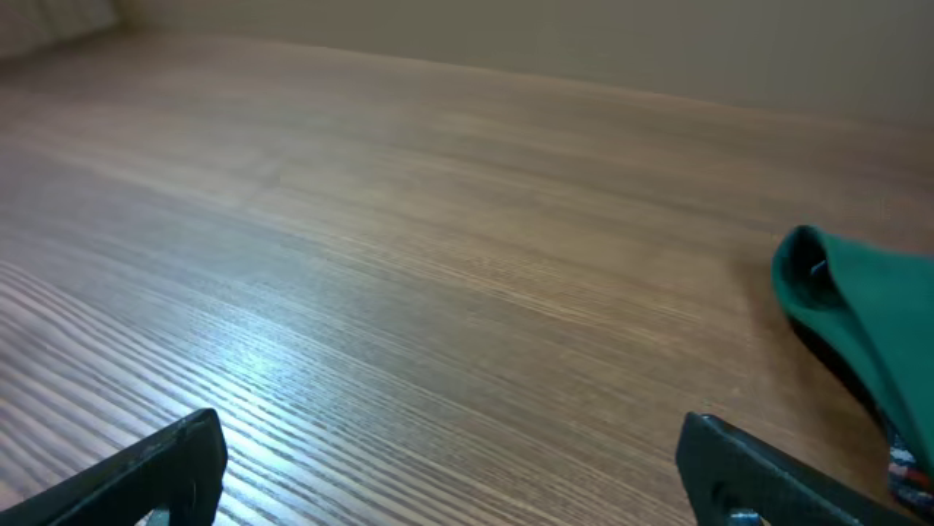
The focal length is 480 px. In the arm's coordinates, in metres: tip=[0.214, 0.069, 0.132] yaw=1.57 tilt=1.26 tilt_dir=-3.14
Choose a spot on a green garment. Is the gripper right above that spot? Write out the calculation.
Green garment: pixel (854, 290)
Going straight down, the gripper lands: below the image
Error right in the image: about 0.211 m
Error up in the image: about 0.132 m
Image right, in the arm's axes = (cos(yaw), sin(yaw)) = (cos(1.57), sin(1.57)) = (0.001, 1.000)
Image up, in the arm's axes = (-sin(yaw), cos(yaw)) = (-1.000, 0.001)
Move = error right * image right + error up * image up = 0.211 * (0.001, 1.000) + 0.132 * (-1.000, 0.001) = (-0.132, 0.211) m
New position = tip + move = (0.214, 0.069) + (-0.132, 0.211) = (0.082, 0.280) m
Length of the move = sqrt((-0.132)^2 + 0.211^2) = 0.249 m
Lined up (within 0.02 m)? 0.249 >= 0.02, so no
